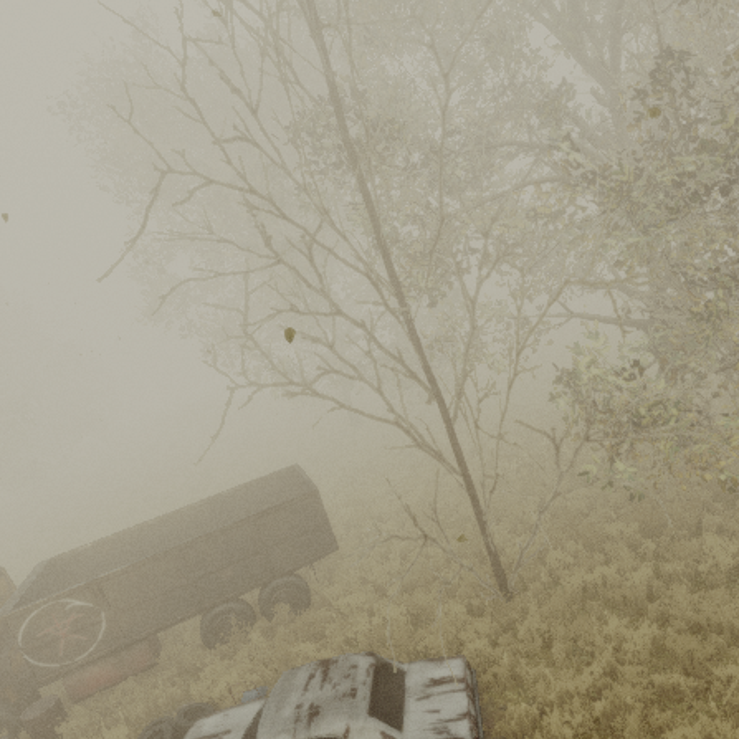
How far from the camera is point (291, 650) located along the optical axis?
9310 millimetres

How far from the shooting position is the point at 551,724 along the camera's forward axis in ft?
19.6

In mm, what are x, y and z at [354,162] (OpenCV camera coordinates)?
(-162, -3020, 8216)

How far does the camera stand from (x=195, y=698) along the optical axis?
9252 millimetres

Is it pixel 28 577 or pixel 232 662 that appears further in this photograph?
pixel 28 577

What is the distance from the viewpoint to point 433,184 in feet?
38.7

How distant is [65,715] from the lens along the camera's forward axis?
31.9 feet

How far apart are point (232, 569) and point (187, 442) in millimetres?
28887

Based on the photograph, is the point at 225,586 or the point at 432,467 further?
the point at 432,467

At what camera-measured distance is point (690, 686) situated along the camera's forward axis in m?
6.06

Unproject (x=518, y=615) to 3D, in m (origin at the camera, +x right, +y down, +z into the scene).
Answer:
(2.57, 4.24, 8.51)

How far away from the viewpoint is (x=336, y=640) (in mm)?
9410

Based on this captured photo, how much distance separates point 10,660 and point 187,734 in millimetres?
5279

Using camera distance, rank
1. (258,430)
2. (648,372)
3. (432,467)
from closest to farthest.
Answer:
1. (432,467)
2. (648,372)
3. (258,430)

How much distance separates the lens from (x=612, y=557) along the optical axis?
885 centimetres

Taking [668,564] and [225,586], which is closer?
[668,564]

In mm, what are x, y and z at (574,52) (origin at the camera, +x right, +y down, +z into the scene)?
(4826, -7293, 12459)

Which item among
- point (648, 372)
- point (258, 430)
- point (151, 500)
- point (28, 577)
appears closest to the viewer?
point (28, 577)

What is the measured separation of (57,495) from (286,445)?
1539 cm

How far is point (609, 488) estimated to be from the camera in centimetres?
858

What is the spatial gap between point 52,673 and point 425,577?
7.02 meters

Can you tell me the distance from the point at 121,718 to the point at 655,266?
12171mm
